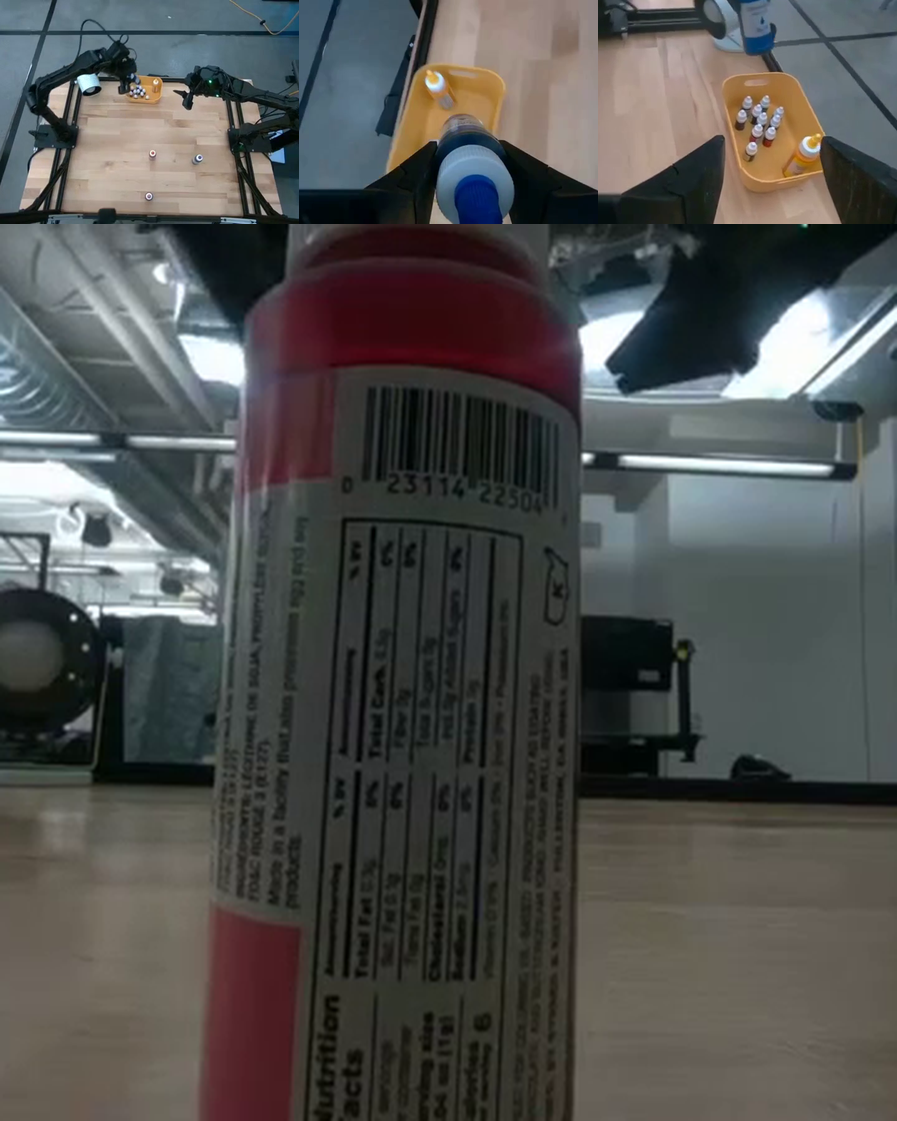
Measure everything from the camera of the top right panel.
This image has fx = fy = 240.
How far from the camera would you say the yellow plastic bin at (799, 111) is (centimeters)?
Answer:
43.7 centimeters
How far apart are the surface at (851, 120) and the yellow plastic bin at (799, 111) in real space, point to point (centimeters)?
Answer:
133.7 centimeters
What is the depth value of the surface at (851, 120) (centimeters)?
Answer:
162.2 centimeters
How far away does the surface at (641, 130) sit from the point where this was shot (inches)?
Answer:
16.8 inches
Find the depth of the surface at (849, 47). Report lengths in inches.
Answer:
85.7 inches
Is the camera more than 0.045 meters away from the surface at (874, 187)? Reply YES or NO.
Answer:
YES
